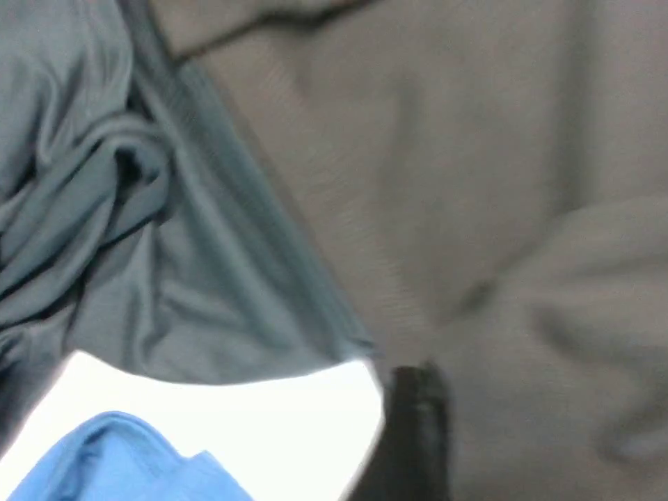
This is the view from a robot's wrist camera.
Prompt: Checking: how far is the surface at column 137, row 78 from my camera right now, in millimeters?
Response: Roughly 235mm.

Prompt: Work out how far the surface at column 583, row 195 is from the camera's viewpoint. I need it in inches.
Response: Roughly 8.6in.

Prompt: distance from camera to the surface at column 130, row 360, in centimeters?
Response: Roughly 24.8cm.

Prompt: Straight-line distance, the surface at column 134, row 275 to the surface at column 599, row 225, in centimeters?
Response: Roughly 17.2cm.

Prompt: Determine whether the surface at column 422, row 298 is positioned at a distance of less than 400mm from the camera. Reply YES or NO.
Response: YES.

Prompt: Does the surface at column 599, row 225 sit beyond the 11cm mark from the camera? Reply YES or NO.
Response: YES.

